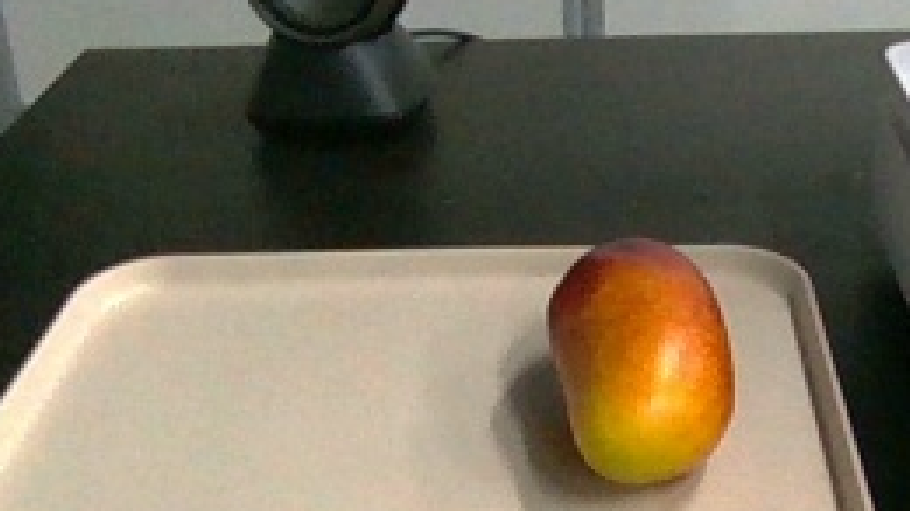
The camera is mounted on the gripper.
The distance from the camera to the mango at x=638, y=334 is 18.0 inches.
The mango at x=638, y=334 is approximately 2.2 inches in width.
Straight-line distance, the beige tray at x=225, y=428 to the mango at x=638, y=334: 6.3 inches.
